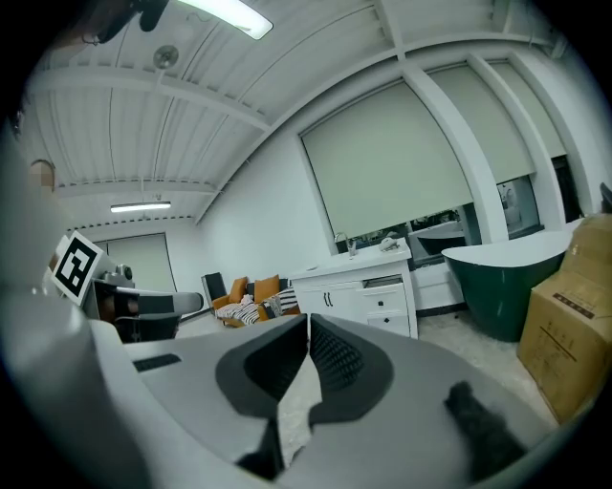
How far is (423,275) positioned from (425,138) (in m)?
1.414

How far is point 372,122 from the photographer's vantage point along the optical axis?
4.318ft

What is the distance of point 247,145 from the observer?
6.869ft

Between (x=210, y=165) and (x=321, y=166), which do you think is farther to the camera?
(x=210, y=165)

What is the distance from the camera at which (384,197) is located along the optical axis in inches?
55.43

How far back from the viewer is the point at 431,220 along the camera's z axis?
1277 mm

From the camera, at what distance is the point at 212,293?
10.407ft

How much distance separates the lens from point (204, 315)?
126.99 inches

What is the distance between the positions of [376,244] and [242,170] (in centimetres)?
264.9

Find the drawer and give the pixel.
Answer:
(384,282)

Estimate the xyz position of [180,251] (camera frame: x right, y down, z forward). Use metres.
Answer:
(-3.719, 0.216, 3.395)

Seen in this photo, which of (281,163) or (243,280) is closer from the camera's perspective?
(281,163)

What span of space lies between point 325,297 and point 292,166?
65.90 inches

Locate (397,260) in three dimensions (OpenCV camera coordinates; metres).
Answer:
(0.555, 0.100, 0.813)

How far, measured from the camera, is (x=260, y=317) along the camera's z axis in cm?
140.2

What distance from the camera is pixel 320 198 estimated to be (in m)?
1.817

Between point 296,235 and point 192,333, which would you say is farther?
point 192,333

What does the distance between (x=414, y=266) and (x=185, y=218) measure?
5.617m
